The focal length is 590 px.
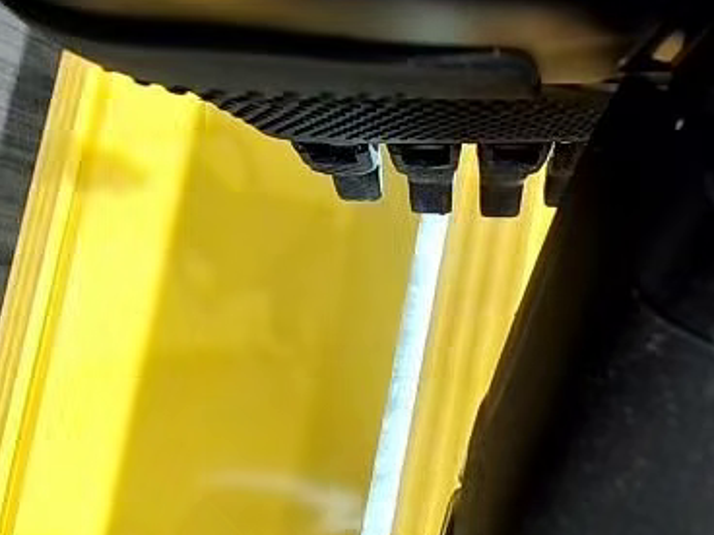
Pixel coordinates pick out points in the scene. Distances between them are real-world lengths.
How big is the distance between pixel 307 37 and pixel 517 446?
0.053 m

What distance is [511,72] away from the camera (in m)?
0.059

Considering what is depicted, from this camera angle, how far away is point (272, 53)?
0.208 feet

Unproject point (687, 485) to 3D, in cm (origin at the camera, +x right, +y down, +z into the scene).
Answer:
(3.6, 2.4, 6.0)

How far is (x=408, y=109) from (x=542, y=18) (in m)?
0.036

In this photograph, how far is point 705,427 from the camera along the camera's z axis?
56 mm

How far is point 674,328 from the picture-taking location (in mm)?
53

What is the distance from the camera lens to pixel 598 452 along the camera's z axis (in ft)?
0.207

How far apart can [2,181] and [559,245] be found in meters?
0.700

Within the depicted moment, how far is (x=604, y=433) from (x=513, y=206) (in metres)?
0.125

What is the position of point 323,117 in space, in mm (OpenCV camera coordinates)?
(-5, -24, 94)

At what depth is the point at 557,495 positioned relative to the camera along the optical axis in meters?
0.068

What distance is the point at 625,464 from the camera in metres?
0.062

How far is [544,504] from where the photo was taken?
0.070 m

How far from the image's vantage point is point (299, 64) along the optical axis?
0.064 metres

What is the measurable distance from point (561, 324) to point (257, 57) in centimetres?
4.4

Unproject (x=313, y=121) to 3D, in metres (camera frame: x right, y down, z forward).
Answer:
(-0.007, -0.024, 0.098)

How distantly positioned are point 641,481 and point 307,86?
6.0 cm
